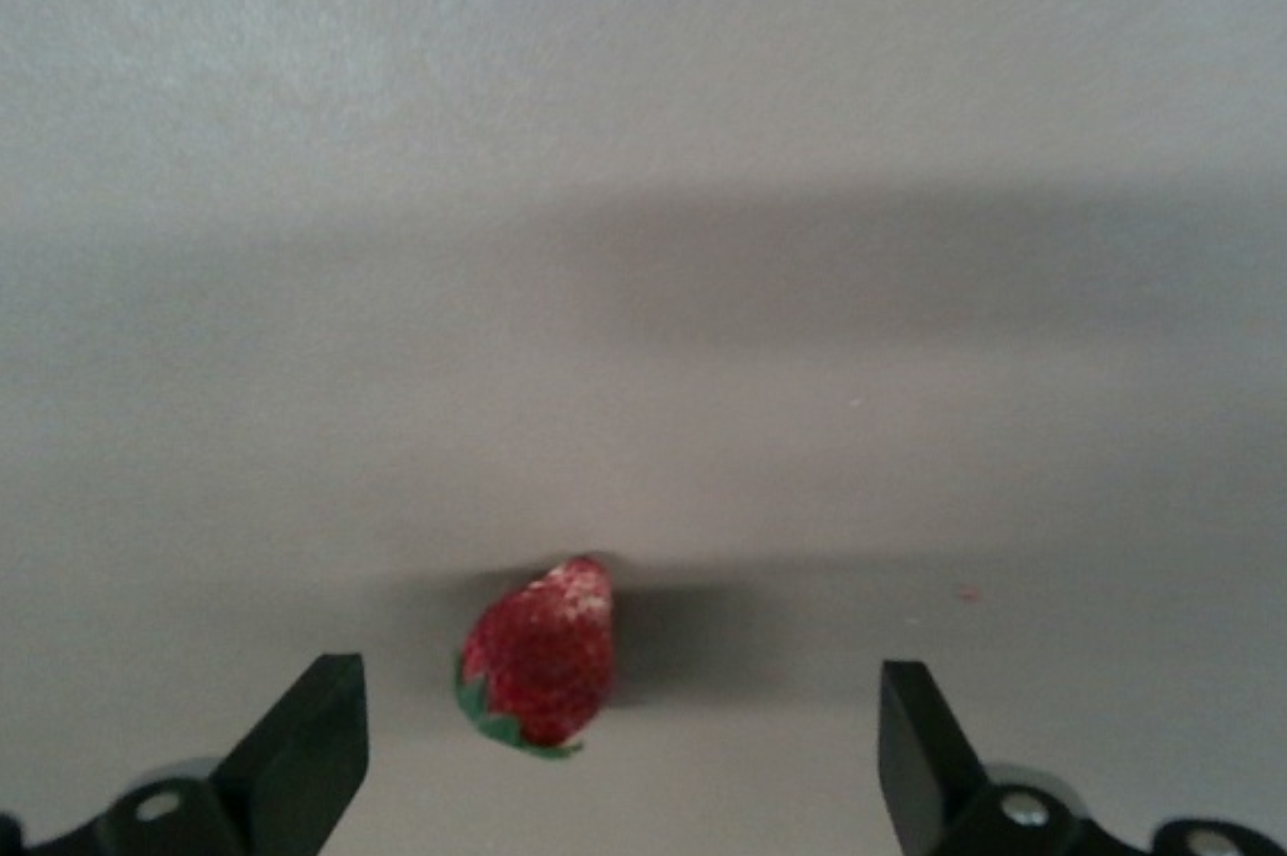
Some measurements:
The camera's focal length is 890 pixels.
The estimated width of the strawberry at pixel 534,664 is 3.0 centimeters.
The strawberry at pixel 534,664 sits 17.0 centimeters from the camera.
